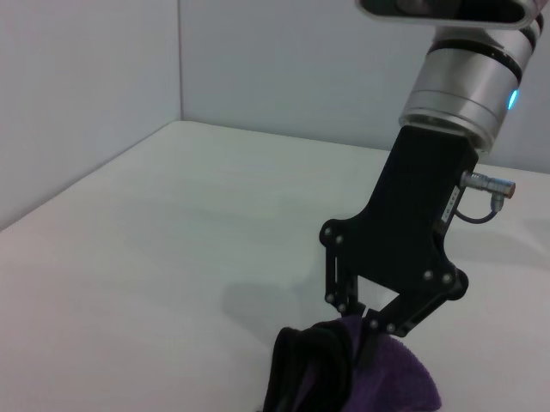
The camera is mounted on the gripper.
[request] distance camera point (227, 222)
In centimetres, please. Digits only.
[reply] 53.5
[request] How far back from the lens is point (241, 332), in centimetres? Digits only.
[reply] 38.6
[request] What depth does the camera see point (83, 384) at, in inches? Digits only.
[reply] 13.1
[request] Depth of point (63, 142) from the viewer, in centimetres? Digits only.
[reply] 55.7
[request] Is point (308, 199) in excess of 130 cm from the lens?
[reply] no
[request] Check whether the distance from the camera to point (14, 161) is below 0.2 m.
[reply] no
